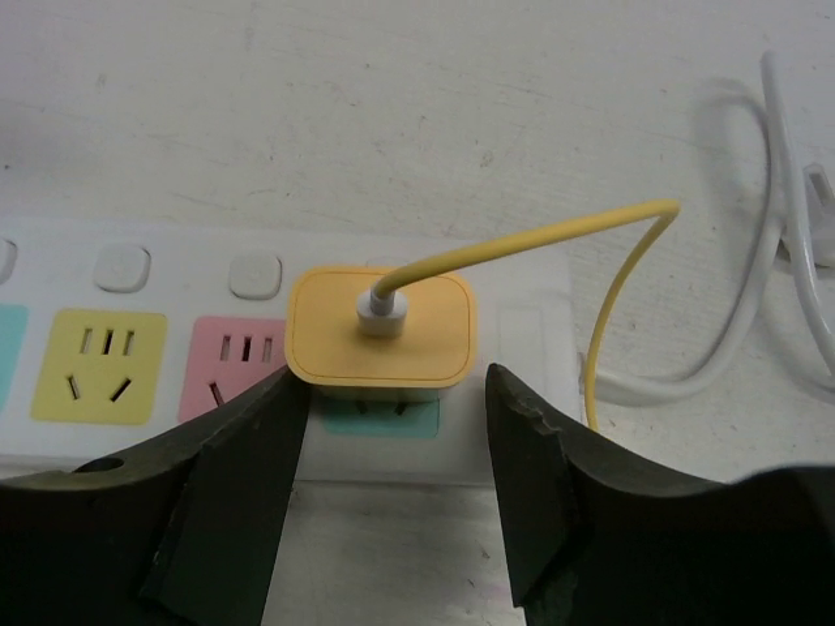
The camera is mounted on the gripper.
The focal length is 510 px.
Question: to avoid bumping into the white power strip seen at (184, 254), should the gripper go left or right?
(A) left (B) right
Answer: (B) right

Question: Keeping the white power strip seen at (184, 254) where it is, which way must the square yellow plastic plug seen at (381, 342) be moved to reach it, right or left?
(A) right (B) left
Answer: (B) left

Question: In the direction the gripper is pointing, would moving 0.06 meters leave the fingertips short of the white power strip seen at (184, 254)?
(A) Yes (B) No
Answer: (B) No

